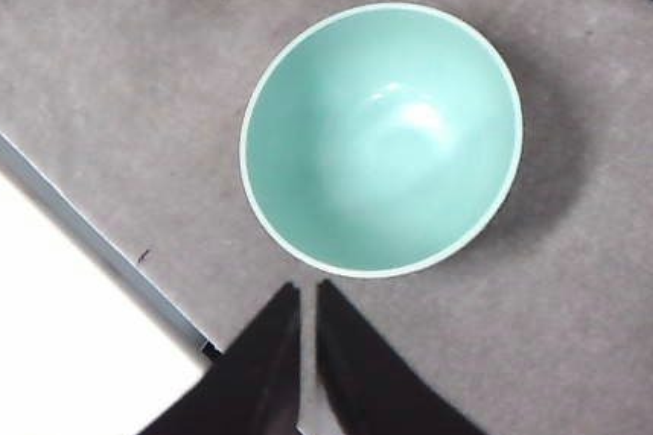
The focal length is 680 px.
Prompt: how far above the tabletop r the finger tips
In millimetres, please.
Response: 197 millimeters

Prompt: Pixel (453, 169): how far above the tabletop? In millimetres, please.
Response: 0 millimeters

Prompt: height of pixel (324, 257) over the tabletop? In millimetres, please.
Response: 37 millimeters

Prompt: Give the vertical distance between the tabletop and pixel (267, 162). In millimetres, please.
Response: 32 millimeters

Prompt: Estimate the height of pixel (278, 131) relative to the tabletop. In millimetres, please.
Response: 29 millimeters

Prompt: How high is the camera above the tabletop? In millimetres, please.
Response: 316 millimeters

